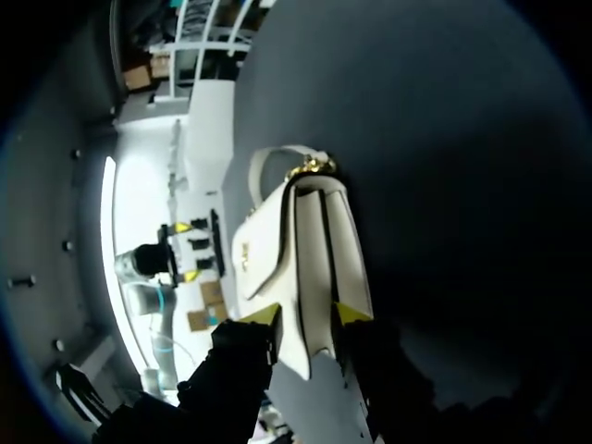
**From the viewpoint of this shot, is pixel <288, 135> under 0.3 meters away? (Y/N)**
Y

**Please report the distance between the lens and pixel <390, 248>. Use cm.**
11.0 centimeters

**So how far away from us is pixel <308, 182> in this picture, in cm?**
12.7 centimeters

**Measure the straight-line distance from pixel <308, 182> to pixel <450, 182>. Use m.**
0.086 meters

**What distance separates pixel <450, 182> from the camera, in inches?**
2.8 inches

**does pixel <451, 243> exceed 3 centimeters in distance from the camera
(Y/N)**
Y

